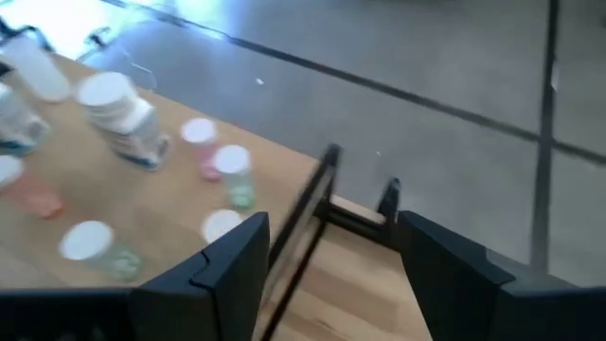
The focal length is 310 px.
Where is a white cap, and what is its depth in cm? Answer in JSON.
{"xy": [87, 241], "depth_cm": 19.1}
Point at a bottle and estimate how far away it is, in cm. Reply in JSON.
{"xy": [120, 114], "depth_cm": 23.9}
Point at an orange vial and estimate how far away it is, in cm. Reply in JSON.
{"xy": [24, 188], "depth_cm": 23.0}
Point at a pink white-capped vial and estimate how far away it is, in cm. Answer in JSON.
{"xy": [199, 129], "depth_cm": 24.6}
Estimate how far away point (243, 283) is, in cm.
7.5
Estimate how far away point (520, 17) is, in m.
2.385
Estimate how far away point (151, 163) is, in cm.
28.4
